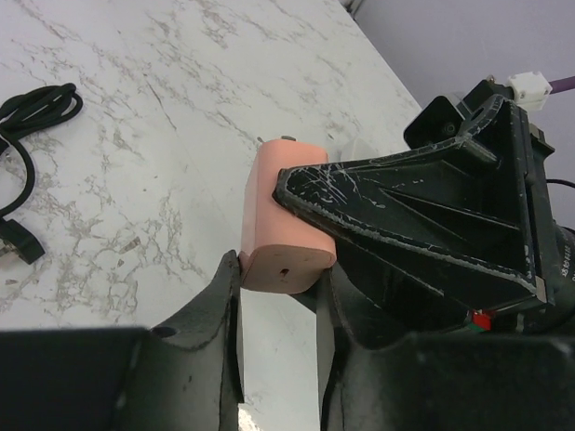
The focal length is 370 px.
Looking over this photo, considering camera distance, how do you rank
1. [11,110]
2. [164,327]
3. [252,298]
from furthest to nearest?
[11,110] → [252,298] → [164,327]

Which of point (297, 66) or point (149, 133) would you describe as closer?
point (149, 133)

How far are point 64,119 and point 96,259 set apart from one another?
0.169 metres

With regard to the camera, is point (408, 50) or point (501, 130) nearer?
point (501, 130)

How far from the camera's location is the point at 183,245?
1.346 ft

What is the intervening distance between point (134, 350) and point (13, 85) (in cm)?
50.8

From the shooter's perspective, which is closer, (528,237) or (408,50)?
(528,237)

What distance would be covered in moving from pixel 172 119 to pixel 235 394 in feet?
1.500

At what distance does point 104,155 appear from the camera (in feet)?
1.387

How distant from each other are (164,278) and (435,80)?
2.279ft

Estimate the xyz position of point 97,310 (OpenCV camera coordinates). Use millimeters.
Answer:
(-182, 91, 346)

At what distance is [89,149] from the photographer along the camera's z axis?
41.9cm

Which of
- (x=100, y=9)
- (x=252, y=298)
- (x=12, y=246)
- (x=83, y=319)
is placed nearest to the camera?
(x=252, y=298)

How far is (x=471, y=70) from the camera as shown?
717 millimetres

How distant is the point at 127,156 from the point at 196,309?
39.4cm

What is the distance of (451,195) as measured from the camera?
0.136 metres

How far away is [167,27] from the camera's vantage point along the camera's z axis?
0.563 m

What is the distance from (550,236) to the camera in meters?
0.132

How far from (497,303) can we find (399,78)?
826 mm

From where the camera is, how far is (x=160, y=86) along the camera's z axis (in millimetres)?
502

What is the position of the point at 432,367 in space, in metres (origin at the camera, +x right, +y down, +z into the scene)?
(0.013, 0.014, 0.033)

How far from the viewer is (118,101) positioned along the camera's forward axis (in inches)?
18.27

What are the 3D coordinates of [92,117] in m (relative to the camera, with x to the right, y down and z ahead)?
(-0.235, -0.118, 0.439)
